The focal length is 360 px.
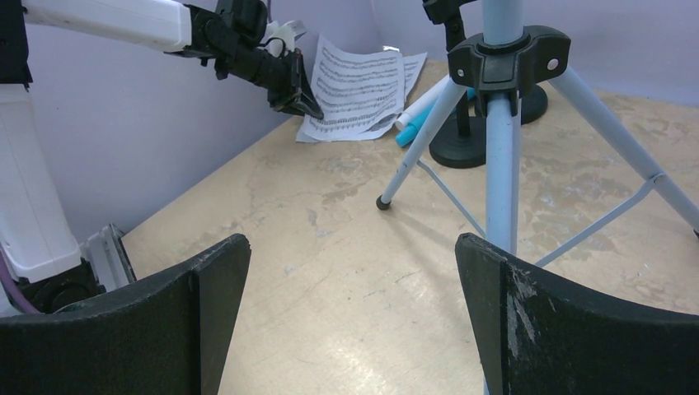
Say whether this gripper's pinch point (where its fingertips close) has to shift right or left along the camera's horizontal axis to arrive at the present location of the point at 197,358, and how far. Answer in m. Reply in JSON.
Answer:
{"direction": "left", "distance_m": 0.044}

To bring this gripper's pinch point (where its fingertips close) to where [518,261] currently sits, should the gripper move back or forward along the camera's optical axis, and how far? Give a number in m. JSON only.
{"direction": "back", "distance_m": 0.042}

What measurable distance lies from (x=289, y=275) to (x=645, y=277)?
392mm

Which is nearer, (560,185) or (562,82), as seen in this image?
(562,82)

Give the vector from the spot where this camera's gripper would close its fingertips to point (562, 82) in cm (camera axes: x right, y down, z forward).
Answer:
(12.0, -8.4, 5.4)

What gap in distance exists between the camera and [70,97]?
1.845 feet

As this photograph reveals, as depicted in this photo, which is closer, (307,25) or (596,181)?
(596,181)

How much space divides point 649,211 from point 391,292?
0.974ft

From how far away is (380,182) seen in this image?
0.55m

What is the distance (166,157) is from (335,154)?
334 mm

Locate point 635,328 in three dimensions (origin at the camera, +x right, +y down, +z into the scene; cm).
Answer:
(4.3, 1.9, 5.4)

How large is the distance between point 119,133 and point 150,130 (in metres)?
0.05

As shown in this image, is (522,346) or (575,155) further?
(575,155)

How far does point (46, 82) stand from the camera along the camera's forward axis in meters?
0.54

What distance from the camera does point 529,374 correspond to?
0.289ft

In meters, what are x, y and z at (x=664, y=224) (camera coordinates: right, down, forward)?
(0.325, 0.022, 0.372)

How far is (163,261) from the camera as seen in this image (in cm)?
57.2

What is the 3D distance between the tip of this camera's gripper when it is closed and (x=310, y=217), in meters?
0.40

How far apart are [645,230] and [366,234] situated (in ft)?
1.02

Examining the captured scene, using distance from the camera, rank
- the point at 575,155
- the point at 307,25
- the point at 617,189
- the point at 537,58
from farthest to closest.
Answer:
the point at 307,25 > the point at 575,155 > the point at 617,189 > the point at 537,58

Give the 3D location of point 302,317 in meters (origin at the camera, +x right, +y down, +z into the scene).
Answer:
(-0.064, 0.136, 0.426)

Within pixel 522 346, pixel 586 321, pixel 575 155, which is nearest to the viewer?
pixel 586 321

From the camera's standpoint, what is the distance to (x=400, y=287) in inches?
16.34

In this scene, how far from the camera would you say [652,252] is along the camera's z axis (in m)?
0.36

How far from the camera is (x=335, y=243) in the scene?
49.0 cm

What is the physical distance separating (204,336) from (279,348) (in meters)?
0.33

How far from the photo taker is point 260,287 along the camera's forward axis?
1.563 feet
